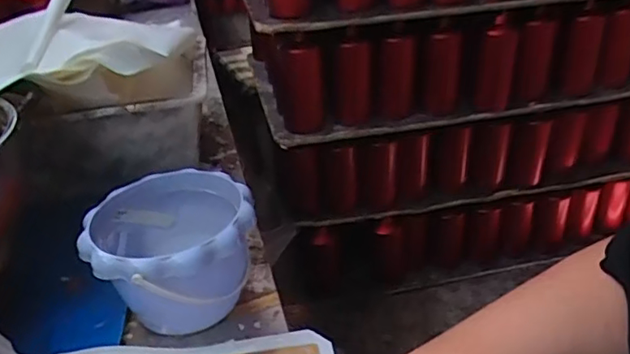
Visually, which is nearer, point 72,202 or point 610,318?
point 610,318

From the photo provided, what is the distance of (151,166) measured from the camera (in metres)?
0.740

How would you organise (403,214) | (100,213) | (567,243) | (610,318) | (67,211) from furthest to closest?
(567,243) → (403,214) → (67,211) → (100,213) → (610,318)

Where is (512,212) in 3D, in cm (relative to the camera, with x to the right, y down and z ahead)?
(49.4, 8.8, 139.2)

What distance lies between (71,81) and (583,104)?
3.619 feet

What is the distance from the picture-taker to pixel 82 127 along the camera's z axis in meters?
0.669

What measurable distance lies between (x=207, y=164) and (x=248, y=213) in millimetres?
330

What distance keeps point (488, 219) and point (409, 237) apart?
20.9cm

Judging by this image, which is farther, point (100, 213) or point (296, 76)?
point (296, 76)

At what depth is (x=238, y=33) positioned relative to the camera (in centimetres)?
280.0

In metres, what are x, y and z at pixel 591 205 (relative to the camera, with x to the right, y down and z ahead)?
(0.722, 0.075, 1.453)

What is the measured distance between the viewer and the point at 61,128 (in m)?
0.662

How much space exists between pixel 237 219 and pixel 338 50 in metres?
0.655

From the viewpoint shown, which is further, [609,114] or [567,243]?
[567,243]

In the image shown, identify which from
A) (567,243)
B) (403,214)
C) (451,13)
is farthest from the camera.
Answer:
(567,243)

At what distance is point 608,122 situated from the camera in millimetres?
1316

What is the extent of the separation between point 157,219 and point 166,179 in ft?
0.139

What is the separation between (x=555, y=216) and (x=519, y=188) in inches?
7.35

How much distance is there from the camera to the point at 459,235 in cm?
139.6

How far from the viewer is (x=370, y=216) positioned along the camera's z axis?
127.3cm

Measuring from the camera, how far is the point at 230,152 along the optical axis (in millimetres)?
860

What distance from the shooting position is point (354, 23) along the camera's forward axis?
992 mm

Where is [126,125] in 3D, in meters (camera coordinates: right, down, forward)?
(-0.236, -0.064, 0.696)
